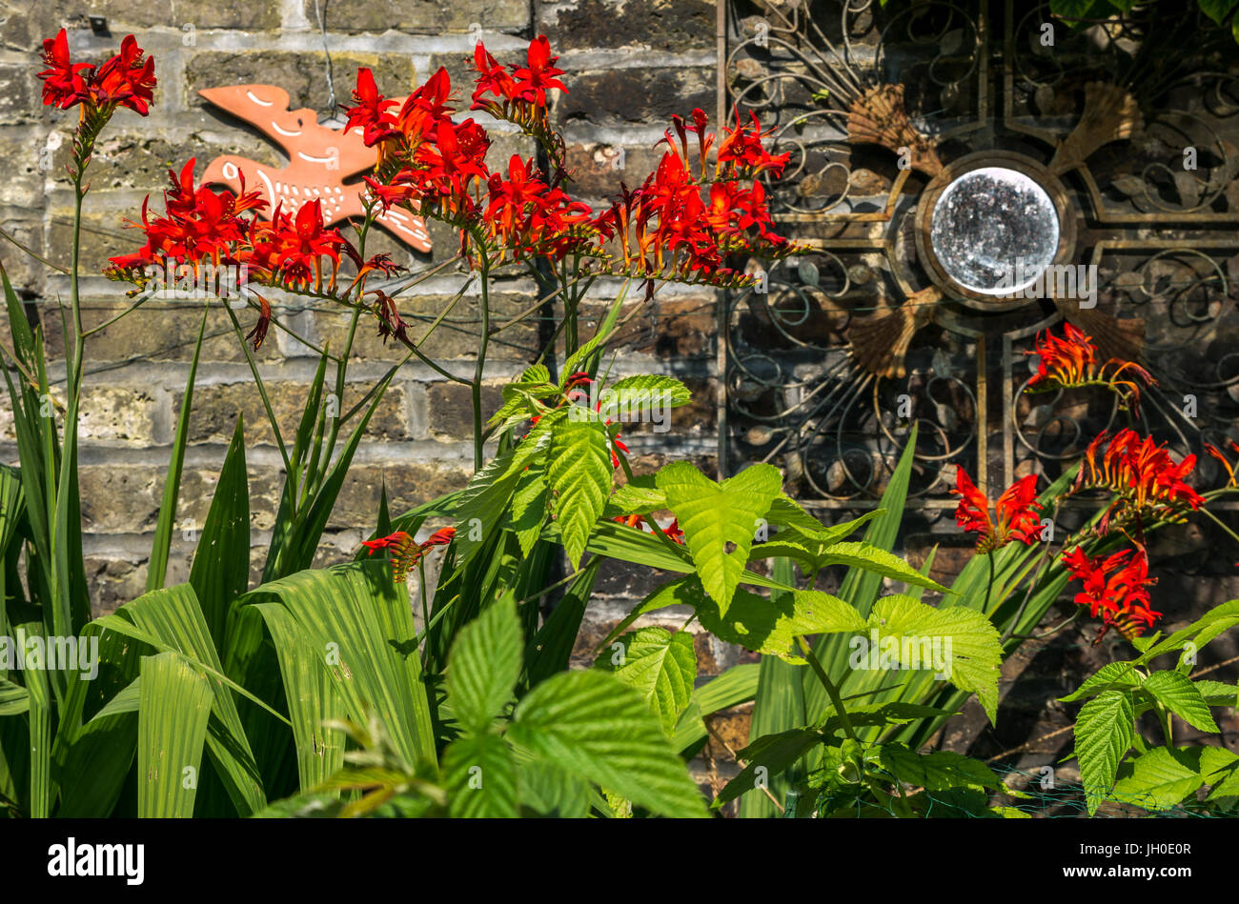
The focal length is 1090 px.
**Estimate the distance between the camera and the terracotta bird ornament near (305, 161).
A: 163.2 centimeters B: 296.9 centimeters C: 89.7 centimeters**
C

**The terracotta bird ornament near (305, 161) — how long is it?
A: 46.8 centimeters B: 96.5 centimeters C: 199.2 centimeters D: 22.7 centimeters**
D

